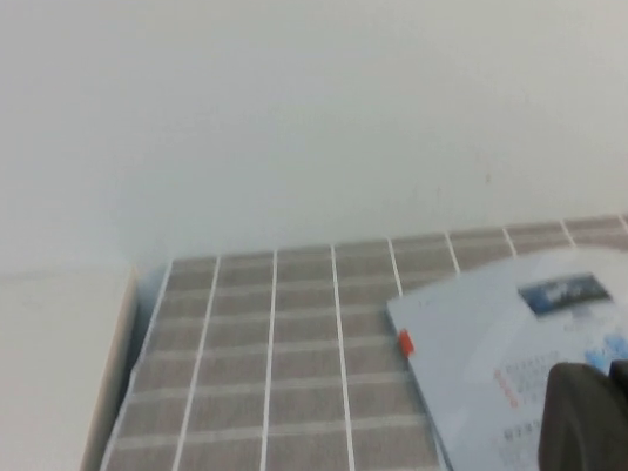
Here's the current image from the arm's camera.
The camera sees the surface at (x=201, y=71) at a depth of 22 in.
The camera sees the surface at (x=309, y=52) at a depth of 21 in.
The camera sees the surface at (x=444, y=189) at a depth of 24 in.
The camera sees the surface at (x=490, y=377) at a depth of 17 in.
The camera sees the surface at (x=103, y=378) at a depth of 19 in.
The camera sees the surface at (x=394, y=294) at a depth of 22 in.
